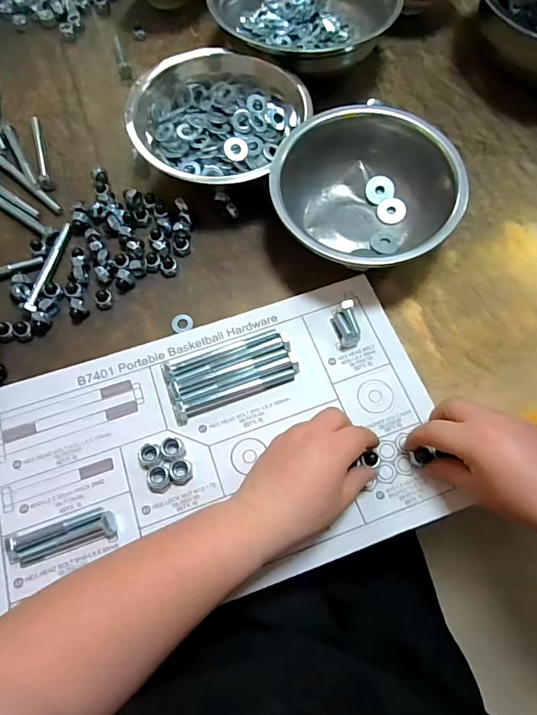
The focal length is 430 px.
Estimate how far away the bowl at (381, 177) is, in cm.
41.8
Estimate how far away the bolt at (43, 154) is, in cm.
48.2
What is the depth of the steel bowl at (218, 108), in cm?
46.5
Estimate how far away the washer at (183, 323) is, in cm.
41.1
